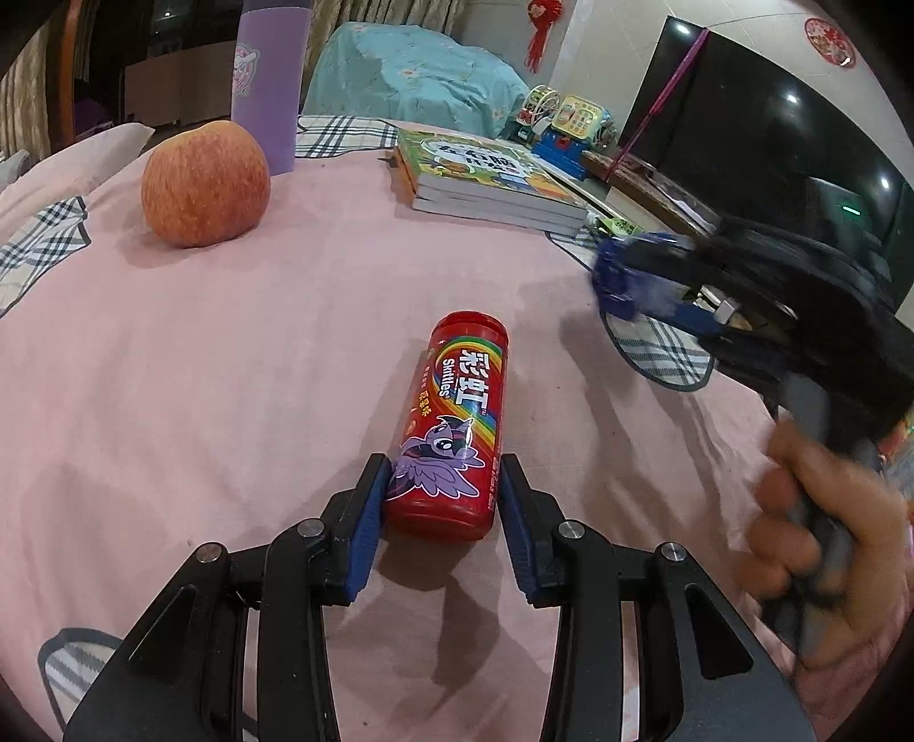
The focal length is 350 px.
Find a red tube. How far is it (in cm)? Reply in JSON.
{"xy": [443, 488], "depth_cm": 9.6}
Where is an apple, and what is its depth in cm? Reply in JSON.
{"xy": [204, 192], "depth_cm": 15.0}
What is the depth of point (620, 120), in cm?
102.6
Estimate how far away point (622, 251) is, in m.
0.174
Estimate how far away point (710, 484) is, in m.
0.149
